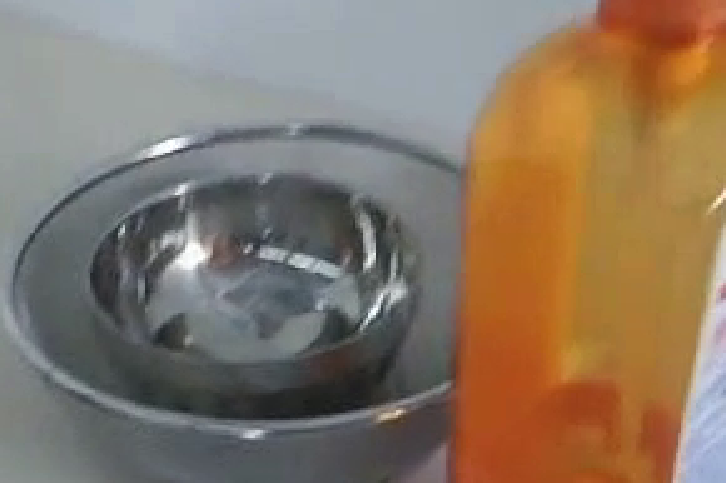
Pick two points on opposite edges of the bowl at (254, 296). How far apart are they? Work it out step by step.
Physical size ≈ 13.2 cm
Edges: (91, 295), (416, 295)
Apparent size = 416 − 91 = 325 px
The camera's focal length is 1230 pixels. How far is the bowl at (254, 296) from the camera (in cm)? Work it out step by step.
Depth = focal length × physical size ÷ apparent size = 1230 × 13.2 ÷ 325 = 50.0 cm
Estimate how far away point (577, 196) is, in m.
0.299
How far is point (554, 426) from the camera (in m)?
0.346
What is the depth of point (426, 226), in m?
0.551
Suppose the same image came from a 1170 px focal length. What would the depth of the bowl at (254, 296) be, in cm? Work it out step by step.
Depth = focal length × physical size ÷ apparent size = 1170 × 13.2 ÷ 325 = 47.5 cm
